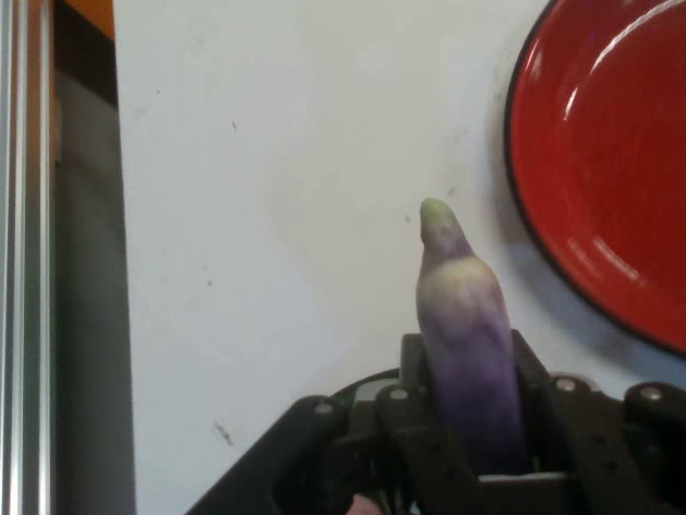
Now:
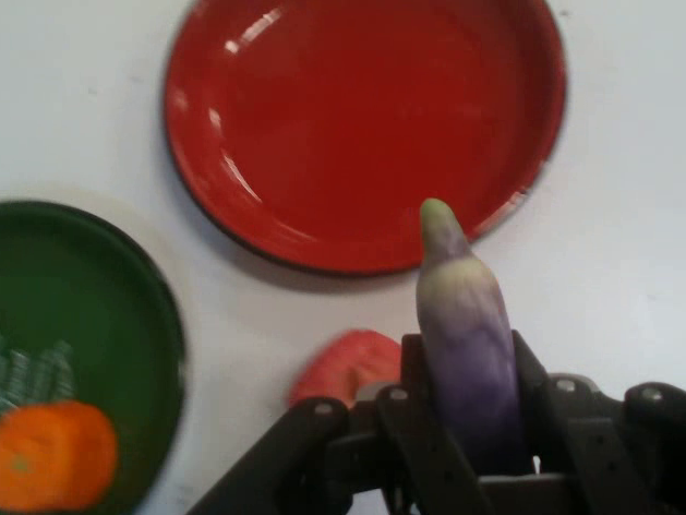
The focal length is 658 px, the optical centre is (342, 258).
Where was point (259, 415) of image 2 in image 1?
out of view
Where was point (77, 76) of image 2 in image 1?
[390, 207]
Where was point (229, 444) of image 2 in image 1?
out of view
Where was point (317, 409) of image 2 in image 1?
on the gripper
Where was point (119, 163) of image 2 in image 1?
hidden
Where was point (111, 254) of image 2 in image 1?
hidden
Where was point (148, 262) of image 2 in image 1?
hidden
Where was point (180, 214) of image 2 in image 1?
[572, 333]
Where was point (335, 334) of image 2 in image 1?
out of view
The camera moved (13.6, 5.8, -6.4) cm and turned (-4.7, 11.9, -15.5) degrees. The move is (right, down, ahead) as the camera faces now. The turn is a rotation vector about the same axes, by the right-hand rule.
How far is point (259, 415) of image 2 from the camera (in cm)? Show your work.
Same point in image 1: out of view, so can't triangulate
Depth by eye ≈ 38.5 cm
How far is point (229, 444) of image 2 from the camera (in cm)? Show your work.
Same point in image 1: out of view, so can't triangulate
Depth by eye ≈ 38.2 cm
